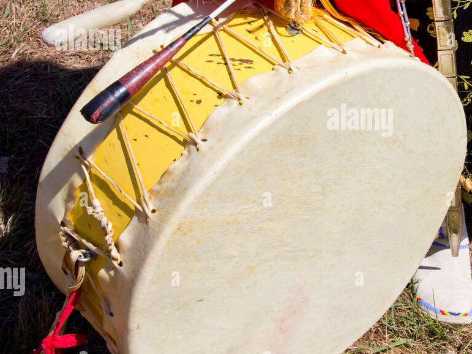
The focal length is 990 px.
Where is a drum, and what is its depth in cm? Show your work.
Pixel: (248, 196)
Edge pixels: (60, 288), (446, 81)
Size in pixels = sqrt((446 - 60)^2 + (288 - 81)^2) = 438 px
Physical size: about 63.5 cm
Depth = focal length * physical size / size in pixels = 990 * 63.5 / 438 = 143.5 cm
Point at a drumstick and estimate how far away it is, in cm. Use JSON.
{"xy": [119, 10], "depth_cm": 138.5}
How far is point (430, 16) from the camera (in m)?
1.57
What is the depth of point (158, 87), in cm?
140.1
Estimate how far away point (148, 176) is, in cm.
136.4
